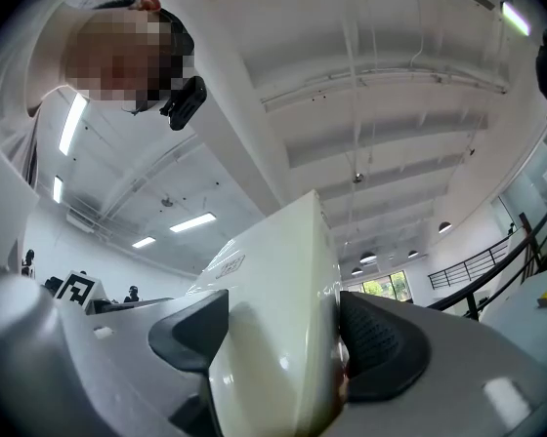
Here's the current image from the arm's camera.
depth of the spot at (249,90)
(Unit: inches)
52.0 in
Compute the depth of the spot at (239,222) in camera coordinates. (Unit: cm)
448.1 cm
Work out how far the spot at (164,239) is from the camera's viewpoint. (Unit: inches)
194.9 in
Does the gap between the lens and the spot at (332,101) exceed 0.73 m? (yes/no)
Yes
